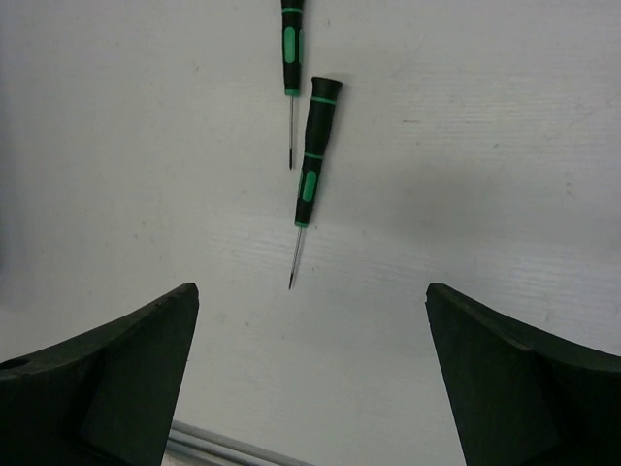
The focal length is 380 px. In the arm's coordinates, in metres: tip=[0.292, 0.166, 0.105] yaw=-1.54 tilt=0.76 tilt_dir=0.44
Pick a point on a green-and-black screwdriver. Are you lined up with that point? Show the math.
Green-and-black screwdriver: pixel (326, 87)
Going straight down, the gripper lands at: (373, 245)
Offset right in the picture: about -0.026 m
Offset up in the picture: about 0.099 m
Picture right, in the arm's axes = (cos(yaw), sin(yaw)) = (cos(-1.54), sin(-1.54)) = (0.031, -1.000)
Picture up, in the arm's axes = (-sin(yaw), cos(yaw)) = (1.000, 0.031)
Move = offset right * picture right + offset up * picture up = -0.026 * (0.031, -1.000) + 0.099 * (1.000, 0.031) = (0.098, 0.029) m
New position = tip + move = (0.292, 0.166) + (0.098, 0.029) = (0.390, 0.195) m
Length of the move = sqrt(0.098^2 + 0.029^2) = 0.102 m
Lined up (within 0.02 m)? 0.102 >= 0.02, so no
